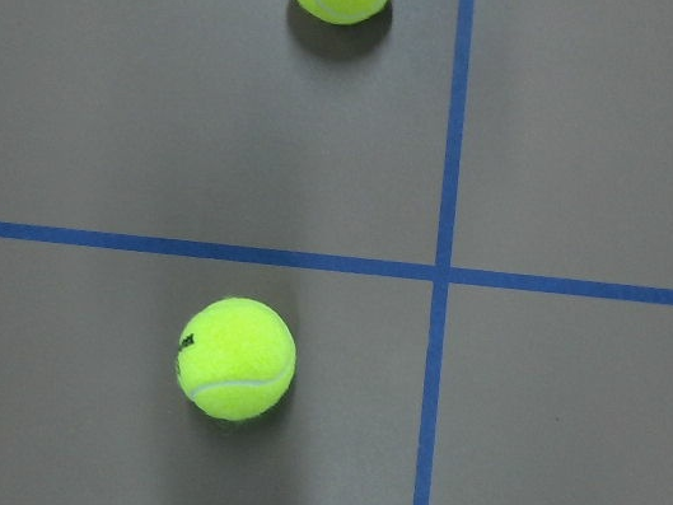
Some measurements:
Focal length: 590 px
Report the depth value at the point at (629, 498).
37.5 centimeters
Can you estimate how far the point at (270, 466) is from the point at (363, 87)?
25.1 centimeters
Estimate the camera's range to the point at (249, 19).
38.0 centimeters
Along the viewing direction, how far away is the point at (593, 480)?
37.6 centimeters
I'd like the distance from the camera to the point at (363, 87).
37.9 centimeters
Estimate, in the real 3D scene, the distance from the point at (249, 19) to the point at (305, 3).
5.1 centimeters
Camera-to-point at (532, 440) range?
37.6 centimeters
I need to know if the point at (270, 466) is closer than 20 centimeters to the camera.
no
